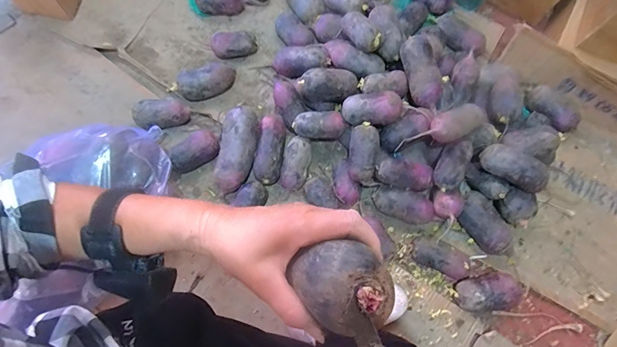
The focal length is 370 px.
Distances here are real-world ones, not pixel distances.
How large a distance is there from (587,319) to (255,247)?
33.50 inches

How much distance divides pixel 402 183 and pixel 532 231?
0.328 metres

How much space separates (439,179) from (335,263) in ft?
1.794

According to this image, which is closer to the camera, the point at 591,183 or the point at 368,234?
the point at 368,234

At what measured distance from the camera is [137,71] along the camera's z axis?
879 mm

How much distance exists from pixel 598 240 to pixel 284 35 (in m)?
0.854

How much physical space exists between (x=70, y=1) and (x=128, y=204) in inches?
32.50

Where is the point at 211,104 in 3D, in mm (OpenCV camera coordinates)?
(-233, -165, 874)

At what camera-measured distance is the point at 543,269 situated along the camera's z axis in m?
0.801

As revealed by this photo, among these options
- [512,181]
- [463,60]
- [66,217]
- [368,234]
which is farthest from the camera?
[463,60]

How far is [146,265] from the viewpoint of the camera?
12.59 inches

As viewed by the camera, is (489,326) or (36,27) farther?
(36,27)

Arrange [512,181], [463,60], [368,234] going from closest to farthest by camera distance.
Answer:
[368,234] → [512,181] → [463,60]

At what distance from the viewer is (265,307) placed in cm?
75.8

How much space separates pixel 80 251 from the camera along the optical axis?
301 millimetres

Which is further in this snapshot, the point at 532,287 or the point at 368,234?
the point at 532,287

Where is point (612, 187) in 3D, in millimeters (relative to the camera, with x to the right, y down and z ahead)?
(706, 34, 854)

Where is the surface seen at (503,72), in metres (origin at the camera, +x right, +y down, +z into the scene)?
(0.449, -0.233, 0.844)

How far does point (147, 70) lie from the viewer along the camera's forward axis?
872 millimetres

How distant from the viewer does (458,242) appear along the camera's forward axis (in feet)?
2.677

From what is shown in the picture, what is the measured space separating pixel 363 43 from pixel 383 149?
0.228 meters

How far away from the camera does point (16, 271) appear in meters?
0.279

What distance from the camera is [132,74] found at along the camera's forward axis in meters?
0.879
